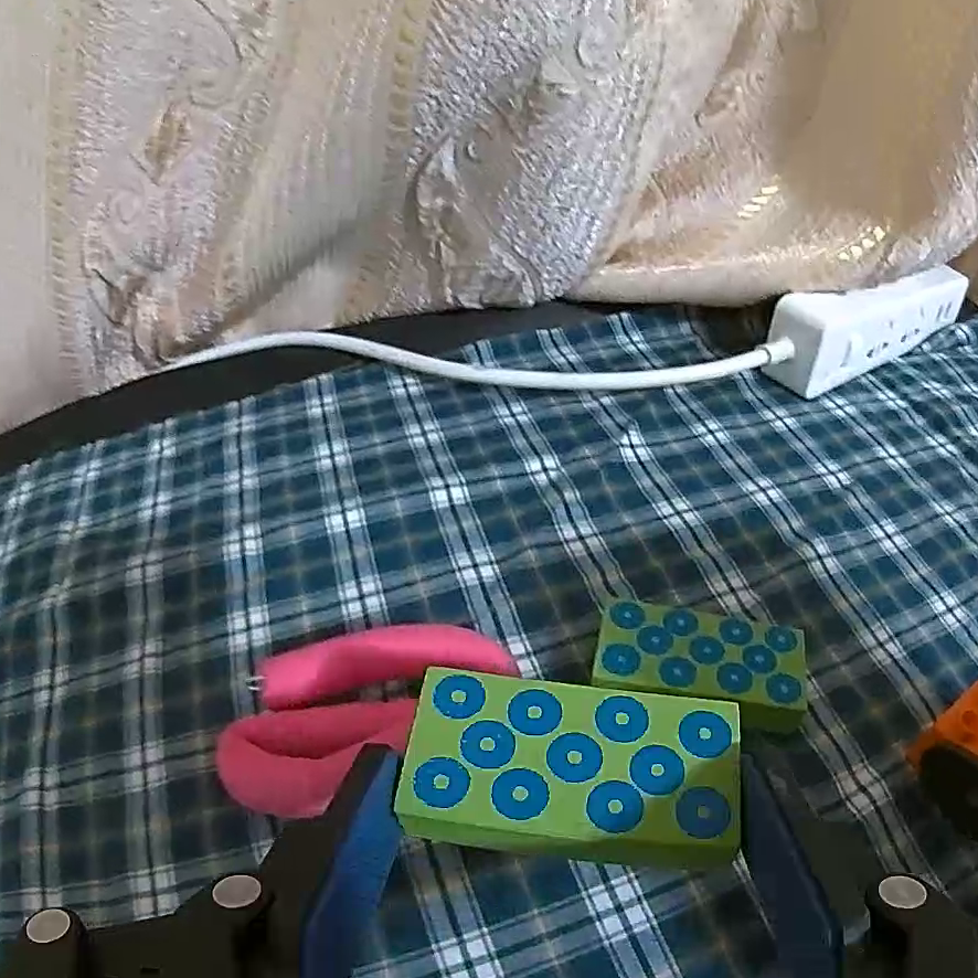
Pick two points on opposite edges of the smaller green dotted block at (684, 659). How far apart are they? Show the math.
Physical span ≈ 6.1 cm
Edge pixels: (598, 643), (809, 684)
Span in the image = √((809 - 598)² + (684 - 643)²) = 215 px
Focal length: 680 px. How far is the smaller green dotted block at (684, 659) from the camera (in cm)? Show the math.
Distance from the camera = focal length · physical span / span in the image = 680 · 6.1 / 215 = 19.3 cm
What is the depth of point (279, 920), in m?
0.070
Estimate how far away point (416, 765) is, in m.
0.113
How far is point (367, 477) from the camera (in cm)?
24.9
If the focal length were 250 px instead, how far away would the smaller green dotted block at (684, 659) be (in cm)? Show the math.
Distance from the camera = focal length · physical span / span in the image = 250 · 6.1 / 215 = 7.1 cm
